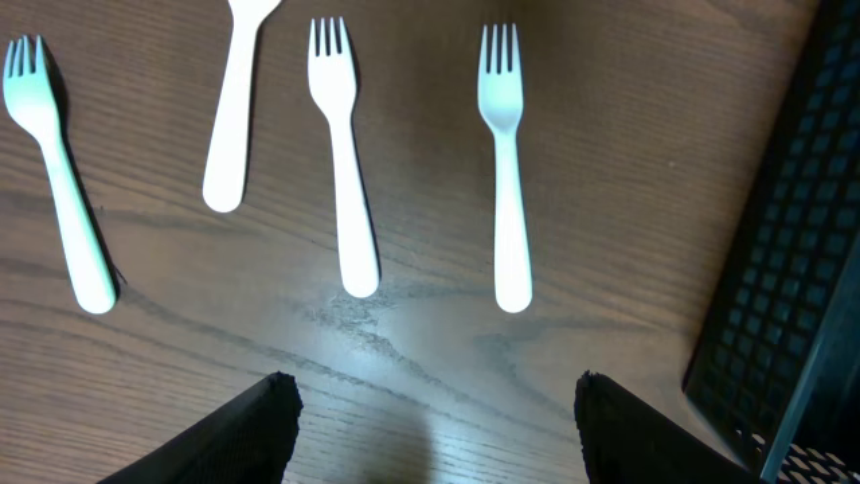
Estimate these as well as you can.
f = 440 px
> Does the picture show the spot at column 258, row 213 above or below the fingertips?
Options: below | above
above
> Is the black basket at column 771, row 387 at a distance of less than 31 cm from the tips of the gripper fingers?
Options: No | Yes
Yes
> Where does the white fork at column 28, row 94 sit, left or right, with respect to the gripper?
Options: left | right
left
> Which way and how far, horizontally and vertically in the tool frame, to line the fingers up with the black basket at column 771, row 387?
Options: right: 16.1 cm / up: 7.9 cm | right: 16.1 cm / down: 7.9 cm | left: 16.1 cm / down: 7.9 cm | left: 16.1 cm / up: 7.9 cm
right: 16.1 cm / down: 7.9 cm
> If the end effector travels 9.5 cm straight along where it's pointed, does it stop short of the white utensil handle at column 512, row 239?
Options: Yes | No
Yes
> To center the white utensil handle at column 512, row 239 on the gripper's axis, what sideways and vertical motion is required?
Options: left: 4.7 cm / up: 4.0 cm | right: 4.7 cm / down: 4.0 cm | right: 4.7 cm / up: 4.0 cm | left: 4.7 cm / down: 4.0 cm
right: 4.7 cm / down: 4.0 cm
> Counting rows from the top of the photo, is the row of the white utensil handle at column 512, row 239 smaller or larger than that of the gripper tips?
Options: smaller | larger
smaller
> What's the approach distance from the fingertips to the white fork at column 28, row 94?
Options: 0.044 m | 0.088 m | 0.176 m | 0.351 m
0.176 m
